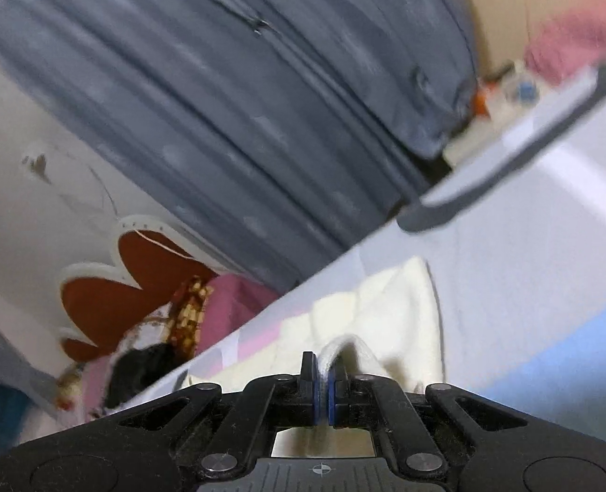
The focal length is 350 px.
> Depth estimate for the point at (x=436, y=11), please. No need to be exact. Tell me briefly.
Maybe 76 centimetres.
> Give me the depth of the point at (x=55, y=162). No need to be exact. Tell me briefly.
The depth is 120 centimetres.
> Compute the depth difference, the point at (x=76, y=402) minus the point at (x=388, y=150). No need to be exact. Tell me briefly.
The point at (x=76, y=402) sits 29 centimetres further back.
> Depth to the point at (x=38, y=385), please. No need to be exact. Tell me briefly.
It's roughly 158 centimetres from the lens.
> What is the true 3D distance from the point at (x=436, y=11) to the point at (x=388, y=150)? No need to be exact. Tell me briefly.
Estimated: 49 centimetres.
